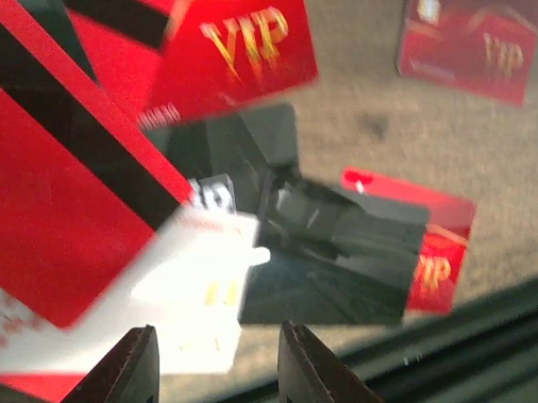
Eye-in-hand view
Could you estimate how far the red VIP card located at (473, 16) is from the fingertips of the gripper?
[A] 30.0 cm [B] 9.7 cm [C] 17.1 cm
C
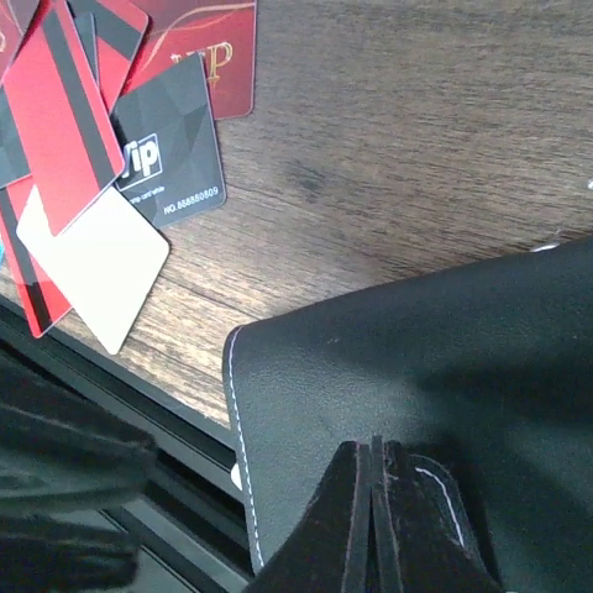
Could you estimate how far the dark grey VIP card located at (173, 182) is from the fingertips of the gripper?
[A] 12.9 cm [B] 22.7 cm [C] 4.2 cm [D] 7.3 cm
A
